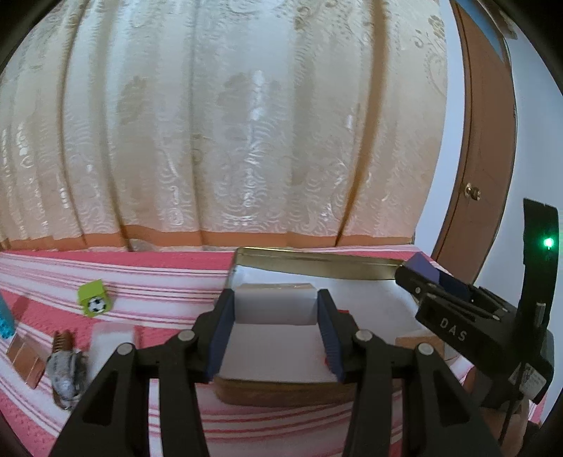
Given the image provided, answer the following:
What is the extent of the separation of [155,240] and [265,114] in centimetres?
28.2

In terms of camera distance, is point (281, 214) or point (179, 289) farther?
point (281, 214)

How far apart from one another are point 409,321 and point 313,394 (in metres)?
0.195

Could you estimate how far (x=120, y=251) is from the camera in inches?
12.71

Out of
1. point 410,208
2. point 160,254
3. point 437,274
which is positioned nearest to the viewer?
point 437,274

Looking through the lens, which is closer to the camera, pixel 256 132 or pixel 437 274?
pixel 437 274

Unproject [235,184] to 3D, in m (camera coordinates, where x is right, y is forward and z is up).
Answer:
(-0.063, 0.330, 0.088)

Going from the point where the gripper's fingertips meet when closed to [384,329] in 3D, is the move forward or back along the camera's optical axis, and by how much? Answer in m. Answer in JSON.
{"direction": "forward", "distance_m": 0.106}

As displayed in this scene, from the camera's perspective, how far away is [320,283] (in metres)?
0.314

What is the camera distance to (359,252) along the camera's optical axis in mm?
435

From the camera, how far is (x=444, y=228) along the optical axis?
62.1 cm

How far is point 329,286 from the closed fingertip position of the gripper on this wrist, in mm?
201

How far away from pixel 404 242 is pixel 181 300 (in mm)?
538

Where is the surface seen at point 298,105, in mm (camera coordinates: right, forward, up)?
(40, 309, 226)

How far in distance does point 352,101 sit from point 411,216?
1.054 feet

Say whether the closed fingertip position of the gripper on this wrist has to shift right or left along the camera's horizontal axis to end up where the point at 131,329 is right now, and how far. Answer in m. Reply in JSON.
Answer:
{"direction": "left", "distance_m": 0.150}

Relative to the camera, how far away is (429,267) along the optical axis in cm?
17.7

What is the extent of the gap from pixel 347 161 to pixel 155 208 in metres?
0.337

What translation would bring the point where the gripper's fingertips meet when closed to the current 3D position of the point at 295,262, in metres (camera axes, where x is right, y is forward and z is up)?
(0.029, 0.185, 0.001)

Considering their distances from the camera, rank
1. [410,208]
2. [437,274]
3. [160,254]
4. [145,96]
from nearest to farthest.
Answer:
[437,274], [145,96], [160,254], [410,208]

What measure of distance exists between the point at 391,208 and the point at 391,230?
67 millimetres

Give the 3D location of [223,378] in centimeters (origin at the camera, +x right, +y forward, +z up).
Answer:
(-3.7, 12.6, -9.8)

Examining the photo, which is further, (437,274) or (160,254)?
(160,254)

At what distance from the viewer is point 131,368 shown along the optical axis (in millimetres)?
51

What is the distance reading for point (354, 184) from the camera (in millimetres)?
374

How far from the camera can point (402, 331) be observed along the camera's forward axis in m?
0.231

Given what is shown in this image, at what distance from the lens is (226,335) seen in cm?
9.0
